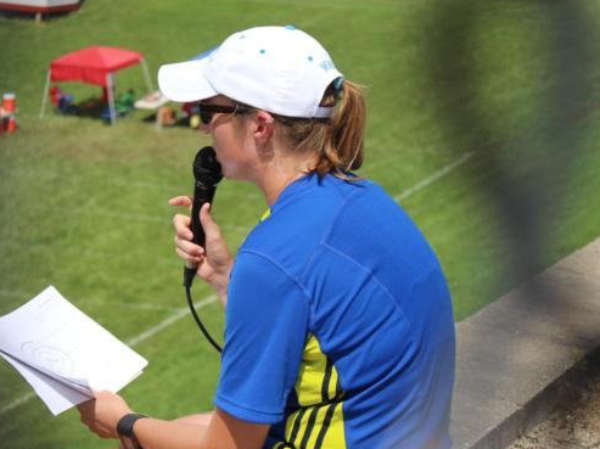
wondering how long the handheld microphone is 22 centimeters
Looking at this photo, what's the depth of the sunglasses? 264 centimeters
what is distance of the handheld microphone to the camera 295 centimeters
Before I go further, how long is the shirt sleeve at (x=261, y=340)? 23 centimeters
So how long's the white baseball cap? 25 centimeters
